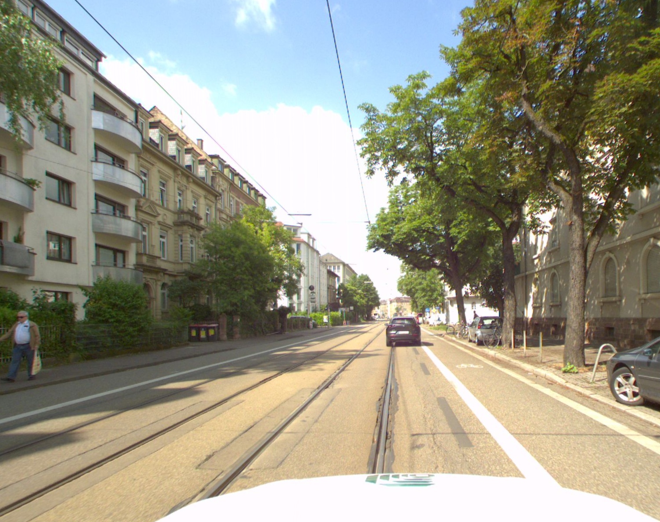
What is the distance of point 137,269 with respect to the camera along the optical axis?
97.4 ft

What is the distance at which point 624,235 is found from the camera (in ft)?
49.3

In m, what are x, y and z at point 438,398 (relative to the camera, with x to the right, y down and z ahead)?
(2.03, 2.51, 7.45)

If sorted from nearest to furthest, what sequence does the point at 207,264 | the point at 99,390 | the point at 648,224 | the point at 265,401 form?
the point at 265,401 < the point at 99,390 < the point at 648,224 < the point at 207,264

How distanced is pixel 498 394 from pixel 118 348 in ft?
53.2

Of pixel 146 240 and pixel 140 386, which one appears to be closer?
pixel 140 386

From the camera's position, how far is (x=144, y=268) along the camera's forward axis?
3057cm

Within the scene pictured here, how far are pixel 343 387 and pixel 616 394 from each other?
5339mm

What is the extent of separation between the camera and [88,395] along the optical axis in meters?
9.57

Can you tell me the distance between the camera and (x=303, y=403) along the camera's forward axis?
765cm

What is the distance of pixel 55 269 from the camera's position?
23.6 meters

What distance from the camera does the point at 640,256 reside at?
1387 centimetres

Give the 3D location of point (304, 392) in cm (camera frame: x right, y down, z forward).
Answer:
(-48, 271, 880)

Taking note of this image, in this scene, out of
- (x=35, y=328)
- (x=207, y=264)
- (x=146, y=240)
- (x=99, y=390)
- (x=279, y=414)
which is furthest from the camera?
(x=207, y=264)

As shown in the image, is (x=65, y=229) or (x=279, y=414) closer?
(x=279, y=414)

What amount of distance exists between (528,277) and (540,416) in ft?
76.3

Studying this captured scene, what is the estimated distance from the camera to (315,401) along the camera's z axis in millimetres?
7729

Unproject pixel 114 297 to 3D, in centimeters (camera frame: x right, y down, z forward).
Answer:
(-863, 161, 1899)

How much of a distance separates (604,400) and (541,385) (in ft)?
6.25

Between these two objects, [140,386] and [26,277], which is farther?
[26,277]

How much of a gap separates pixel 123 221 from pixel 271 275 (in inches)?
392

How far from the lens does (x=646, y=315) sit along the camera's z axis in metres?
13.4

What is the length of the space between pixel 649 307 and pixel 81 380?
699 inches
